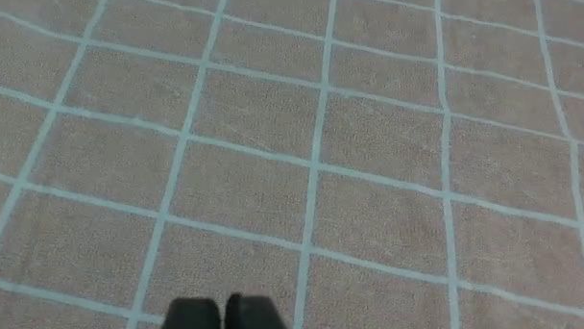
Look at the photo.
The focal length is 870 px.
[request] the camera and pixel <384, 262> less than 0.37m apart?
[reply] yes
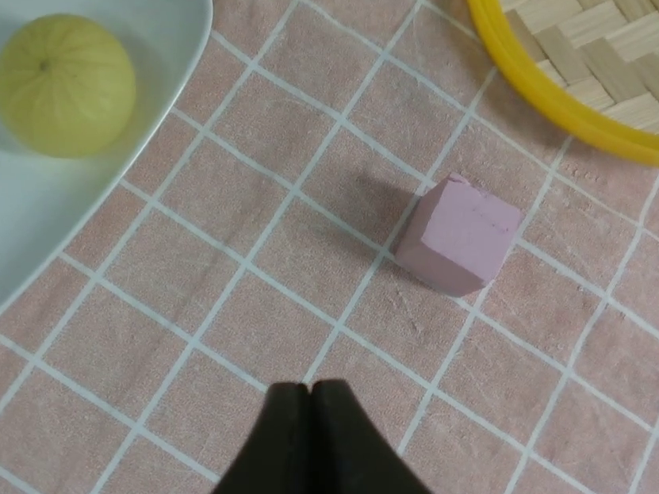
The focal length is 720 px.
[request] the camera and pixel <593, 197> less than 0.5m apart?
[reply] yes
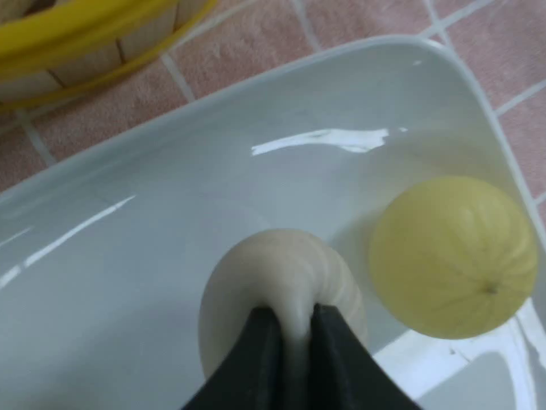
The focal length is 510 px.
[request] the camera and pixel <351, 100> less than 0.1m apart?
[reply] no
